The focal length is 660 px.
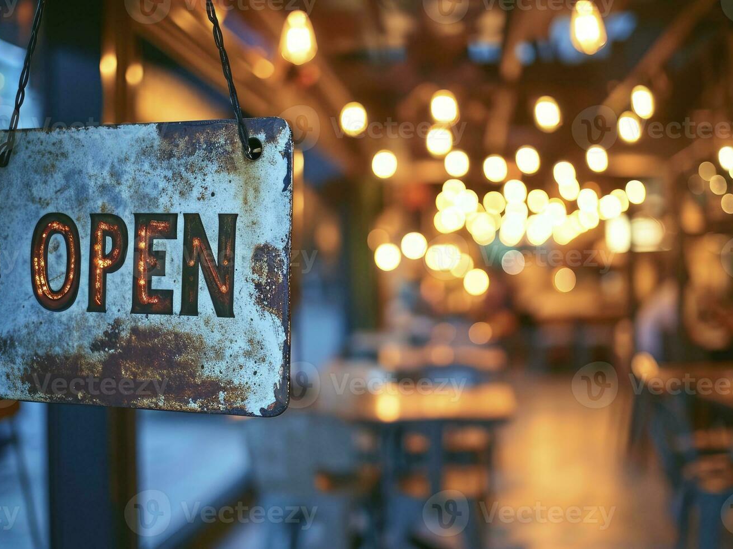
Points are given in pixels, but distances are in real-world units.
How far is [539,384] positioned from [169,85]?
7220 millimetres

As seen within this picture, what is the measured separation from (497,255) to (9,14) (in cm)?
1549

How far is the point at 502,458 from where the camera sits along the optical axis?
592 centimetres

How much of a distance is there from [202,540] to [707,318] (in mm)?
5937

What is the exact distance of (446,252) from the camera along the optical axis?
368 inches

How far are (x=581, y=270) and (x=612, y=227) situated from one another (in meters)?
4.64

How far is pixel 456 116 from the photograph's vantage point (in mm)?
4774

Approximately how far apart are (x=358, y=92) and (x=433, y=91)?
92 centimetres

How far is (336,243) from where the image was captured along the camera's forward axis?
380 inches

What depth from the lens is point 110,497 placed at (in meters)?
2.24

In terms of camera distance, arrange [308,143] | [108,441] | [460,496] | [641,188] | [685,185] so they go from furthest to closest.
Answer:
[641,188], [685,185], [308,143], [460,496], [108,441]

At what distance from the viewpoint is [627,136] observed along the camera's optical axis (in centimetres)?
471

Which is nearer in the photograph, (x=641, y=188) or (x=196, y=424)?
(x=196, y=424)

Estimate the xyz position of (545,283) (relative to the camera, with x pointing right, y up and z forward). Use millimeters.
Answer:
(4316, -223, 15620)

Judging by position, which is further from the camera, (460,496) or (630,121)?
(630,121)

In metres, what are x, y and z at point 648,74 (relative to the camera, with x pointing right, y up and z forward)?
(2.57, 1.83, 5.85)

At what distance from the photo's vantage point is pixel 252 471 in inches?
131

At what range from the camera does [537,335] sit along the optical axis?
1115 centimetres

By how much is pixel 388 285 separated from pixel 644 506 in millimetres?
7410

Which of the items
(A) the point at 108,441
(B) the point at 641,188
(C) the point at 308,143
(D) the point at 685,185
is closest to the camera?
(A) the point at 108,441

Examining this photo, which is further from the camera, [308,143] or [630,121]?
[308,143]

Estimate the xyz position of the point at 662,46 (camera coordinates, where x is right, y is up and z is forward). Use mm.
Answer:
(2322, 1794, 5017)

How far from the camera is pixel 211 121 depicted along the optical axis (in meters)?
1.03
